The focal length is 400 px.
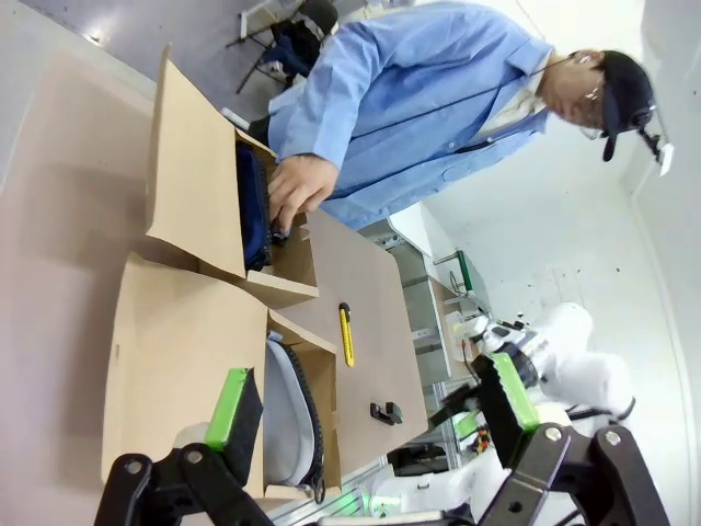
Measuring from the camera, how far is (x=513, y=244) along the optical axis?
10.938ft

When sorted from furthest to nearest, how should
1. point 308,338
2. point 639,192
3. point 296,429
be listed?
point 639,192 > point 308,338 > point 296,429

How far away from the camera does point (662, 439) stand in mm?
2185

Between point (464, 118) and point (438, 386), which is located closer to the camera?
point (464, 118)

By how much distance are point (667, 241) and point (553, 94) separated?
2.816 metres

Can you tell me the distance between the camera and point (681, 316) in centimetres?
231.7

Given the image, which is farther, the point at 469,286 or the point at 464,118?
the point at 469,286

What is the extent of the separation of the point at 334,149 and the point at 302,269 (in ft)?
0.702

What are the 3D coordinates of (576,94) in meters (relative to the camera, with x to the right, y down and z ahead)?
(0.429, -0.330, 0.618)

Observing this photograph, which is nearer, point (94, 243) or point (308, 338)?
point (94, 243)

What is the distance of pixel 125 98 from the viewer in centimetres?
46.7

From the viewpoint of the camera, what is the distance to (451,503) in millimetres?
900

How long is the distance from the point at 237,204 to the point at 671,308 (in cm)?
338.0

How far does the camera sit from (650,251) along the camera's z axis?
2.705 m

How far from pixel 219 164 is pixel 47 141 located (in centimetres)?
22.8

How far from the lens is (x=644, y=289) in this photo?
2639 millimetres

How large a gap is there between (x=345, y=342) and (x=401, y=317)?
1.368 ft

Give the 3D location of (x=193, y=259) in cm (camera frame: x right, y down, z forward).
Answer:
(-21.9, -1.3, 52.5)

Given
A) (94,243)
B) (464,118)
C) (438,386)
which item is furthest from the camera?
(438,386)

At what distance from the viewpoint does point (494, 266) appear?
11.057 ft

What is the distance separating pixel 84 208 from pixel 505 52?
734 millimetres

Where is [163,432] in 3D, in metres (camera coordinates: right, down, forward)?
(-0.171, 0.150, 0.316)

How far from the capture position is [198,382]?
374 millimetres
